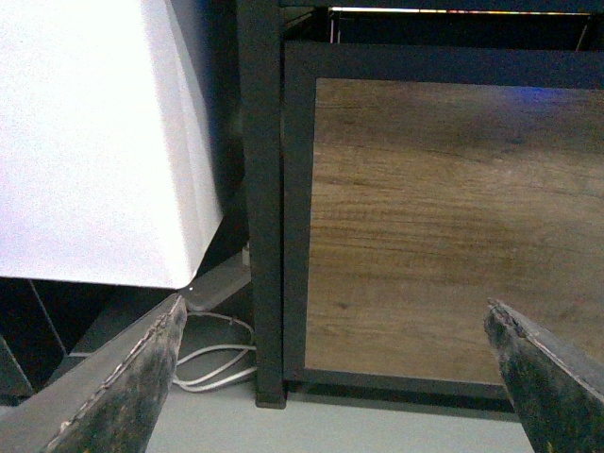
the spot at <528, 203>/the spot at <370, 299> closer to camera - the spot at <528, 203>
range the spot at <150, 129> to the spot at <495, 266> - 38.5 cm
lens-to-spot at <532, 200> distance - 38.1 cm
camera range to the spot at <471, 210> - 39.4 cm
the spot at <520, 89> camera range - 32.9 cm
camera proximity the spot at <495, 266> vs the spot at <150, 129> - the spot at <150, 129>
